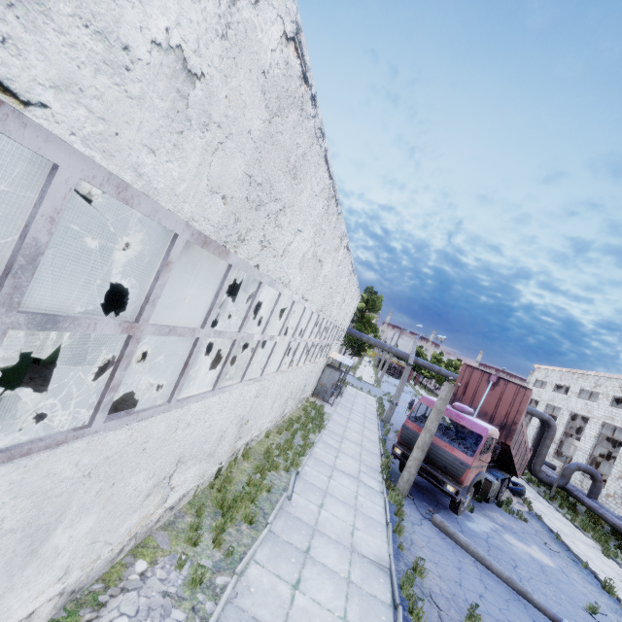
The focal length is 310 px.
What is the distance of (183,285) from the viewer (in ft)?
48.5

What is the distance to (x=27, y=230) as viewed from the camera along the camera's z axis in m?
2.05

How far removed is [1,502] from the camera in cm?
263

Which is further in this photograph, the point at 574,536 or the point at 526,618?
the point at 574,536

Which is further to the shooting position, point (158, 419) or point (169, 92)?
point (158, 419)

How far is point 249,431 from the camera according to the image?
30.8 ft

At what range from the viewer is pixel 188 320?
51.7 feet

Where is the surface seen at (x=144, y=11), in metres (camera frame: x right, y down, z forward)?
(-1.13, -2.04, 2.12)

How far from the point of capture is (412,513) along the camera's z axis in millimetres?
10867

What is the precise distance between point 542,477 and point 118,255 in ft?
101

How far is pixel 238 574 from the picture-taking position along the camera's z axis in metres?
5.58

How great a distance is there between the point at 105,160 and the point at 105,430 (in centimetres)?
285

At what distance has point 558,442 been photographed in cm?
3212

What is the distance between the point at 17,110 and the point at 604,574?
21466mm

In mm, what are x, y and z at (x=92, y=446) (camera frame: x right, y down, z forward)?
(-2368, 1471, 3375)

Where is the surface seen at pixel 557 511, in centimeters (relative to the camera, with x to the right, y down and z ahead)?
(1536, 1251, 1939)

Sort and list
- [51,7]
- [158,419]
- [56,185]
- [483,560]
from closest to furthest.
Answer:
[51,7], [56,185], [158,419], [483,560]

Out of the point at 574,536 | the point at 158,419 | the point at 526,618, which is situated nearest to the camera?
the point at 158,419

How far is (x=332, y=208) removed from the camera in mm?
8031

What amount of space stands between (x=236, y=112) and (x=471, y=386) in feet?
52.5

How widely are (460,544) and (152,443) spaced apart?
10527 mm

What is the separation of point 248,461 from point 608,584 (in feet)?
46.4
